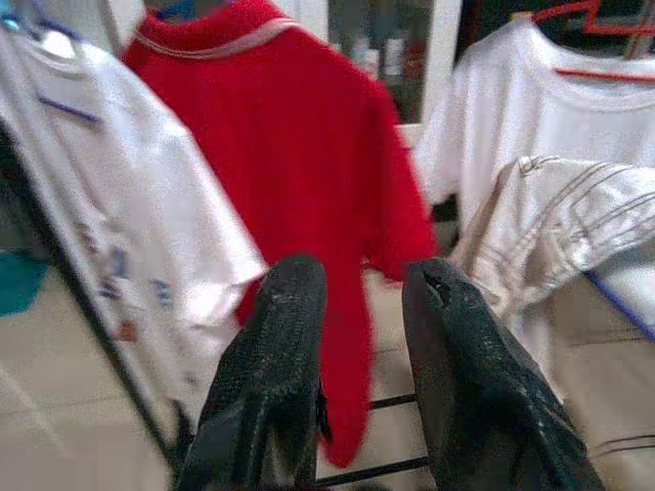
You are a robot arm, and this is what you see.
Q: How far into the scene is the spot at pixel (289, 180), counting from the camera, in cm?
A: 37.8 centimeters
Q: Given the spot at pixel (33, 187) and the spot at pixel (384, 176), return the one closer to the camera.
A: the spot at pixel (384, 176)
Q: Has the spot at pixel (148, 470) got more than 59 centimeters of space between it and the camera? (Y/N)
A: Y
